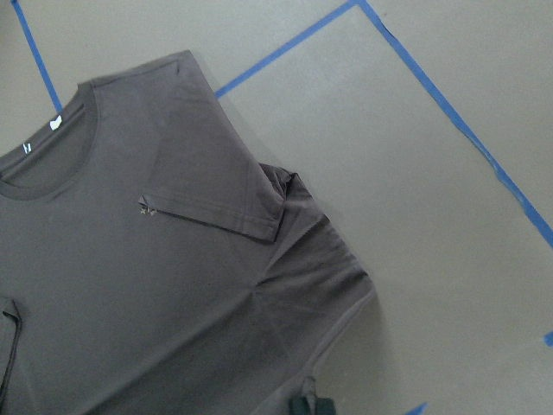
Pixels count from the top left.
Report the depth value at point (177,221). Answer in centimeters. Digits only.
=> 46.4
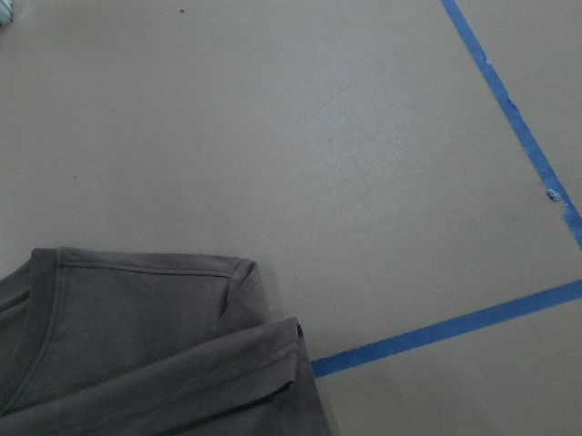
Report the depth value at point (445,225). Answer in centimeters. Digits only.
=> 27.8
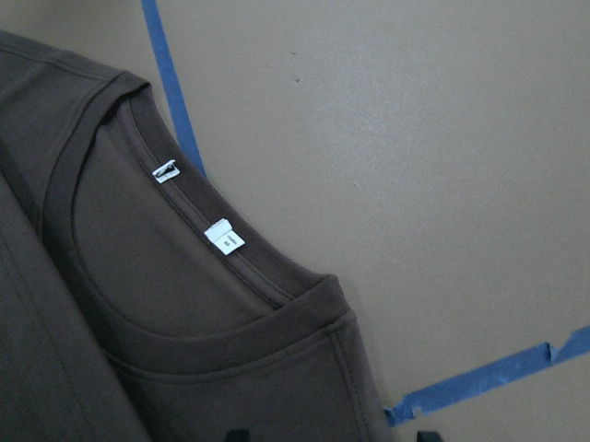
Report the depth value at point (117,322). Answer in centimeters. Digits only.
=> 21.4
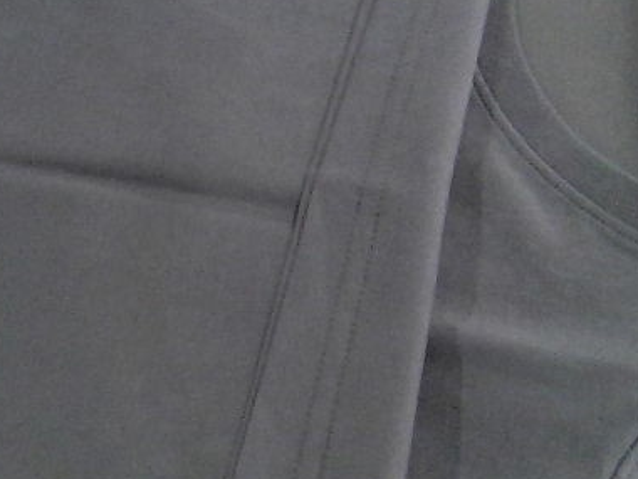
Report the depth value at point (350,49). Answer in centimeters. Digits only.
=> 26.4
